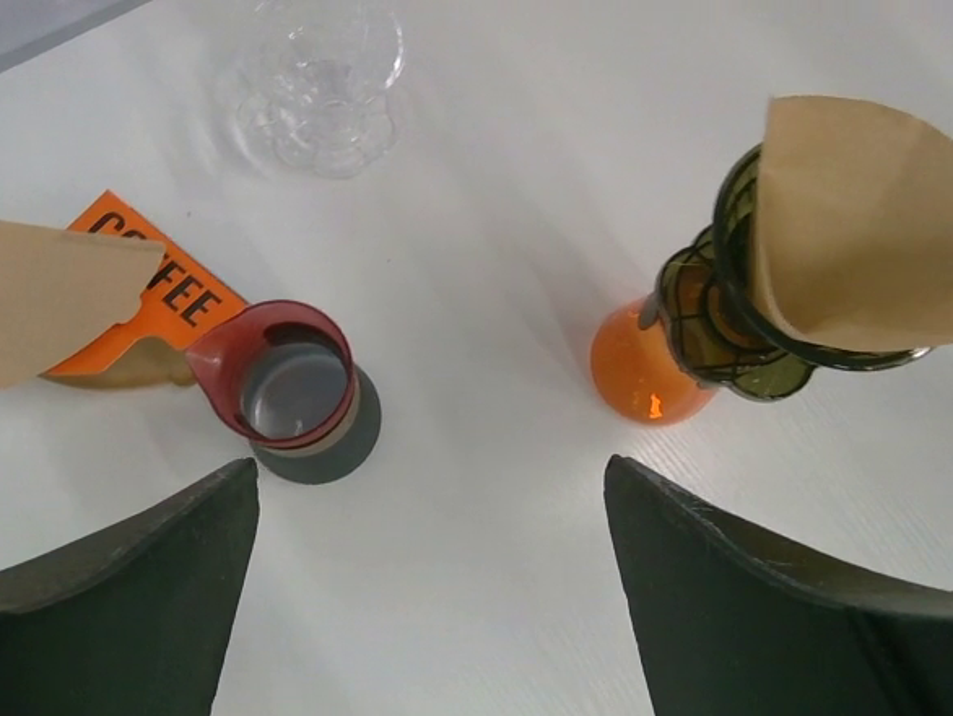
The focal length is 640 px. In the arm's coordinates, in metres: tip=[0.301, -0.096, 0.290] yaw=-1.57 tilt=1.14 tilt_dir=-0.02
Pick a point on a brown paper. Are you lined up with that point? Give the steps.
Brown paper: pixel (852, 210)
Going straight down, the gripper lands at: (422, 529)
Error right in the picture ≈ 0.174 m
Error up in the picture ≈ 0.115 m
Picture right, in the arm's axes = (cos(yaw), sin(yaw)) = (cos(-1.57), sin(-1.57)) = (0.001, -1.000)
Picture up, in the arm's axes = (-sin(yaw), cos(yaw)) = (1.000, 0.001)
Move = error right × picture right + error up × picture up = 0.174 × (0.001, -1.000) + 0.115 × (1.000, 0.001) = (0.115, -0.174) m
Goal = tip + move = (0.301, -0.096) + (0.115, -0.174) = (0.416, -0.270) m
Length of the move = √(0.115² + (-0.174)²) = 0.209 m
Lined up (within 0.02 m)? 0.209 ≥ 0.02, so no
